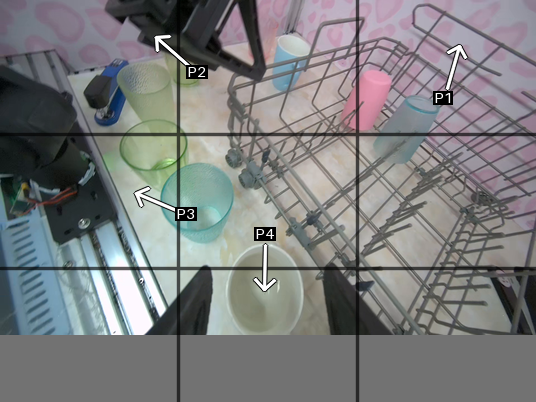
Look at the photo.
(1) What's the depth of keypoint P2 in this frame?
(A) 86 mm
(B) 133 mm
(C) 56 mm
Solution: (B) 133 mm
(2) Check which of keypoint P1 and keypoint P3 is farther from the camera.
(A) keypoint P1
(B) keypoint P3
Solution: (A) keypoint P1
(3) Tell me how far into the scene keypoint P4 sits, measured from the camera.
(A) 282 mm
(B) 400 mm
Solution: (A) 282 mm
